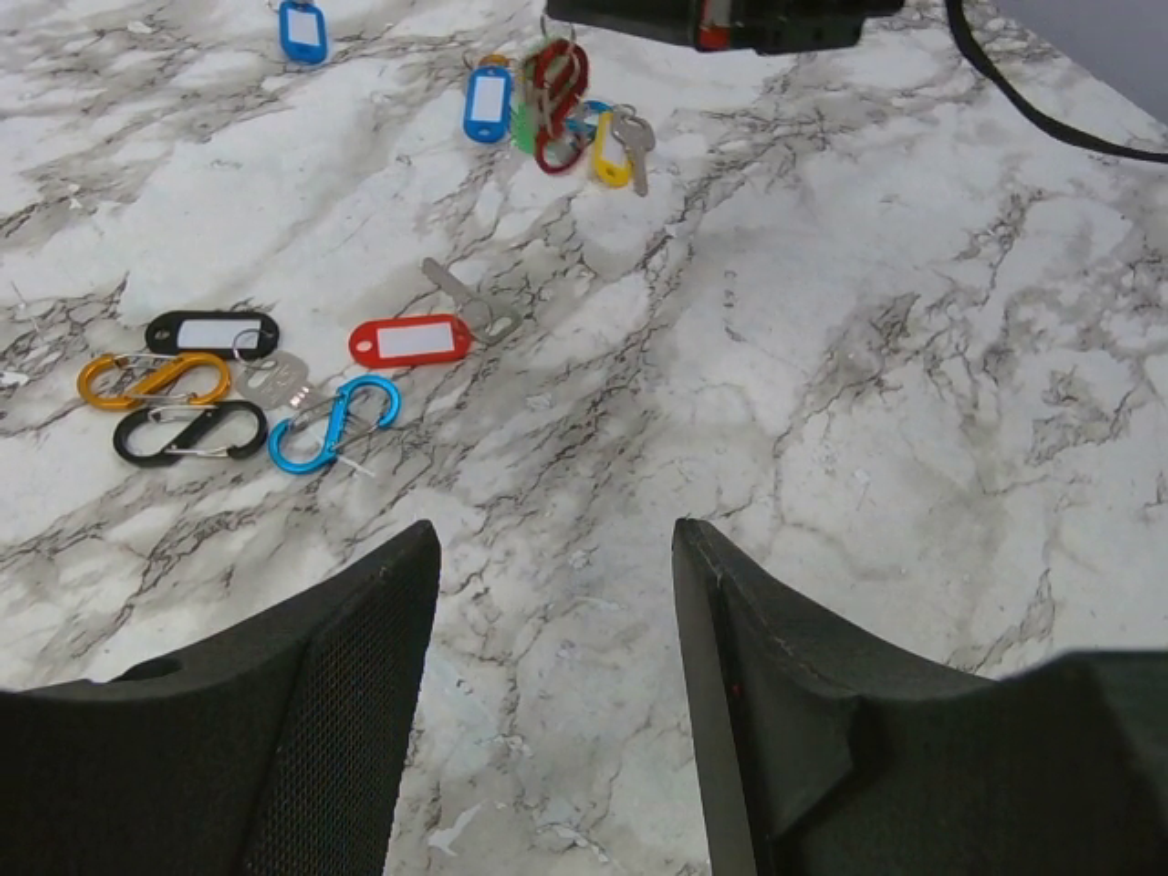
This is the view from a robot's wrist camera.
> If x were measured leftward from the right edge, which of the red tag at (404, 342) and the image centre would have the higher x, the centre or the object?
the object
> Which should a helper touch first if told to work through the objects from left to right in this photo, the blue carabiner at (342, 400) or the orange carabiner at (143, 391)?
the orange carabiner
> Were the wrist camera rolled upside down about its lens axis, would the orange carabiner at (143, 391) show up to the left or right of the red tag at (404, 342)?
right
